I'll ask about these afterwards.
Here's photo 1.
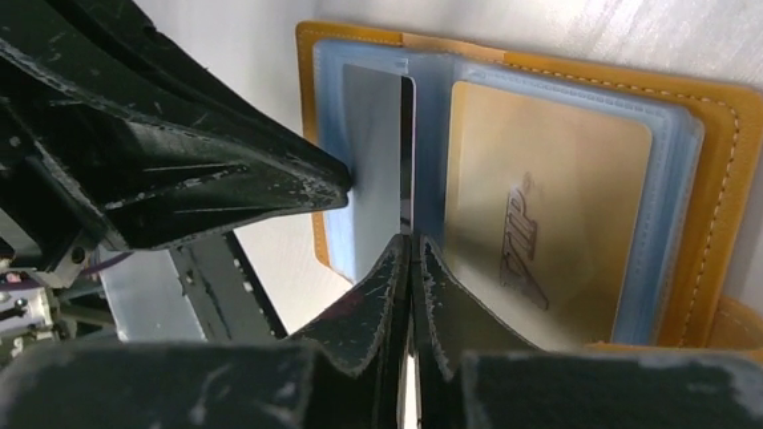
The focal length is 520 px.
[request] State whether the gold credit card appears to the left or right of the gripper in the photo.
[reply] right
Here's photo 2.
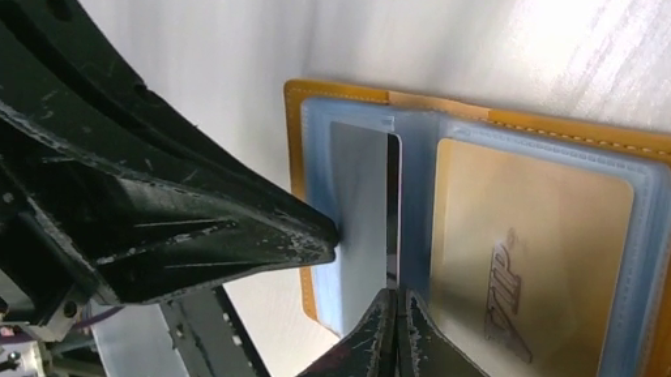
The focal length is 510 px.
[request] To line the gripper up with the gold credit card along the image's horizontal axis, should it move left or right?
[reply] right
